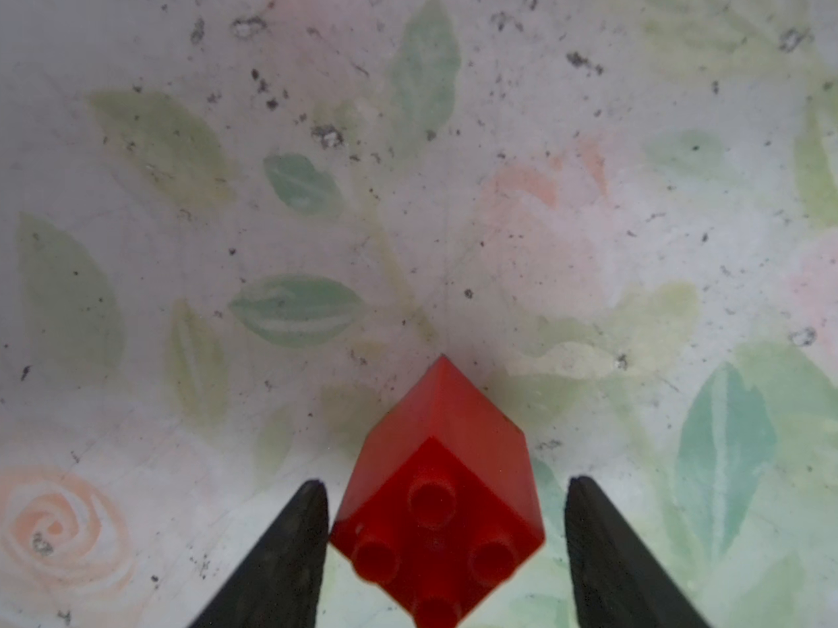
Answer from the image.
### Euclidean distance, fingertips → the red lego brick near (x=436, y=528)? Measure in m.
0.015

